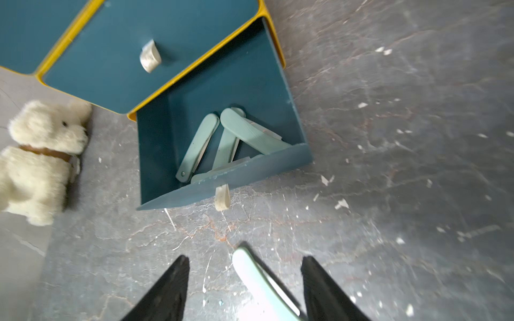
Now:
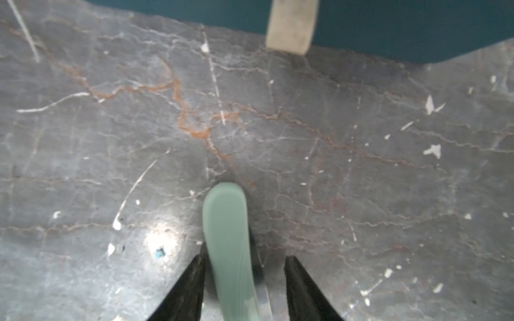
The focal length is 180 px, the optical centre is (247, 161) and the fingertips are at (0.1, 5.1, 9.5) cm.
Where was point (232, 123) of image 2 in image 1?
[233, 229]
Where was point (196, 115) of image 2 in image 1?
[220, 231]
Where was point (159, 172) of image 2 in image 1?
[213, 261]
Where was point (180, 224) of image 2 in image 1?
[225, 285]
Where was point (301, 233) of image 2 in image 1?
[281, 279]
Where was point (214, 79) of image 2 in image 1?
[222, 214]
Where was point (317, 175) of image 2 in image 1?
[277, 242]
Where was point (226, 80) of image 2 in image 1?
[226, 212]
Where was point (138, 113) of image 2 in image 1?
[202, 238]
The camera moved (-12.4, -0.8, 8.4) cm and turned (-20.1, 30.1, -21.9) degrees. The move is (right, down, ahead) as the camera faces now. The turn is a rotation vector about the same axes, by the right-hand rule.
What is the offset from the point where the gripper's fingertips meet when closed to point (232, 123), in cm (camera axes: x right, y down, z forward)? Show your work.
In image 1: (233, 229)
Lens distortion: small
With the camera's turn undone = (233, 229) rotated by (20.1, -30.1, 21.9) degrees = (111, 138)
Disparity in x = 111 - 232 = -121 px
Pixels from centre = 111 - 247 = -136 px
Depth = (focal length * move right - pixels from centre * move ahead) / disparity = (180 * (-12.4) - (-136) * 8.4) / (-121) = (-2232 - (-1142.4)) / (-121) = -1089.6 / (-121) = 9.0 cm
Right of the camera = (x - centre x) * depth / focal length = (232 - 247) * 9.0 / 180 = -0.8 cm
Down from the camera = (y - centre y) * depth / focal length = (123 - 161) * 9.0 / 180 = -1.9 cm
From the fingertips = (right, down, depth) - fingertips = (-0.8, -1.9, 9.0) - (0.1, 5.1, 9.5) = (-0.9, -7.0, -0.5) cm
Between the fingers? no
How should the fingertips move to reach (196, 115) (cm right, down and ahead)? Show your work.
In image 1: (220, 231)
Lens distortion: small
With the camera's turn undone = (220, 231) rotated by (20.1, -30.1, 21.9) degrees = (91, 135)
Disparity in x = 91 - 196 = -105 px
Pixels from centre = 91 - 247 = -156 px
Depth = (focal length * move right - pixels from centre * move ahead) / disparity = (180 * (-12.4) - (-156) * 8.4) / (-105) = (-2232 - (-1310.4)) / (-105) = -921.6 / (-105) = 8.8 cm
Right of the camera: about -2.5 cm
Down from the camera: about -2.0 cm
From the fingertips = (right, down, depth) - fingertips = (-2.5, -2.0, 8.8) - (0.1, 5.1, 9.5) = (-2.6, -7.1, -0.7) cm
Between the fingers? no
